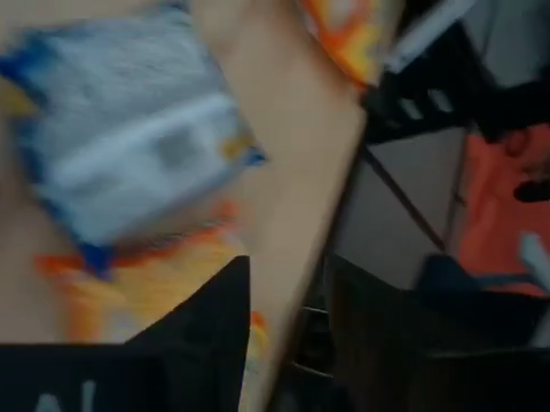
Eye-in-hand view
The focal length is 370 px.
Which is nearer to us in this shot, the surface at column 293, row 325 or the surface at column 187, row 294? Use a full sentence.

In the comparison between the surface at column 293, row 325 and the surface at column 187, row 294, the closer to the camera is the surface at column 187, row 294.

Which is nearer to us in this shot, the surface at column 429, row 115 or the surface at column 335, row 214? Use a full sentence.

In the comparison between the surface at column 429, row 115 and the surface at column 335, row 214, the closer to the camera is the surface at column 335, row 214.

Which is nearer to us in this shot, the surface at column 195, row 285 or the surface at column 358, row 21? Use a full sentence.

In the comparison between the surface at column 195, row 285 and the surface at column 358, row 21, the closer to the camera is the surface at column 195, row 285.

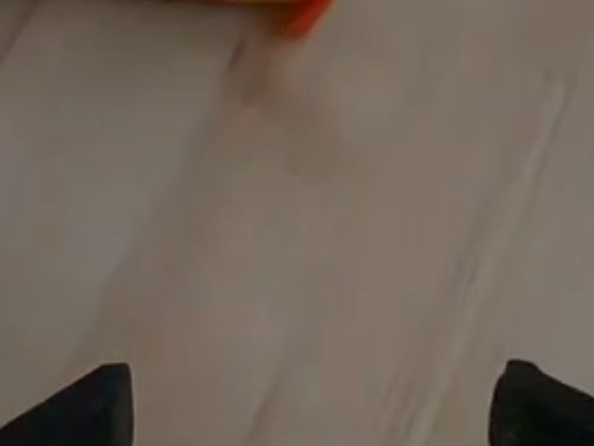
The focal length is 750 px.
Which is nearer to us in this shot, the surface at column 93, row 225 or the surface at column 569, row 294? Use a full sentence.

In the comparison between the surface at column 93, row 225 and the surface at column 569, row 294, the closer to the camera is the surface at column 93, row 225.

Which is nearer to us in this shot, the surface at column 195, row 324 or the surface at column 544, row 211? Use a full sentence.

In the comparison between the surface at column 195, row 324 and the surface at column 544, row 211, the closer to the camera is the surface at column 195, row 324.

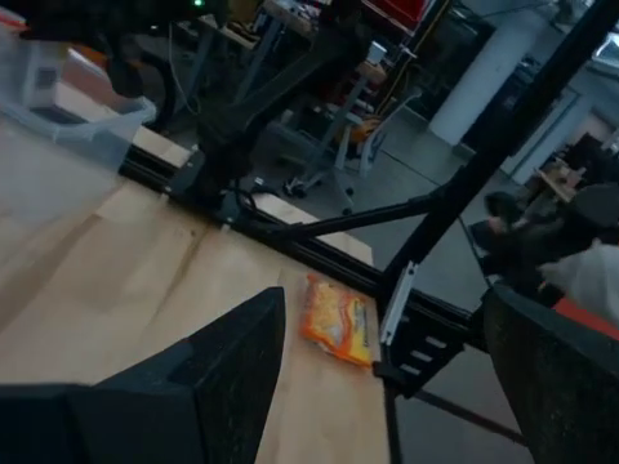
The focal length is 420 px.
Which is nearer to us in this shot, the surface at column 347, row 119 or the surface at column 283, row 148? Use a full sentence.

In the comparison between the surface at column 347, row 119 and the surface at column 283, row 148, the closer to the camera is the surface at column 347, row 119.

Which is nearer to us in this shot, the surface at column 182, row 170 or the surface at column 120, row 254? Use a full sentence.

In the comparison between the surface at column 182, row 170 and the surface at column 120, row 254, the closer to the camera is the surface at column 120, row 254.

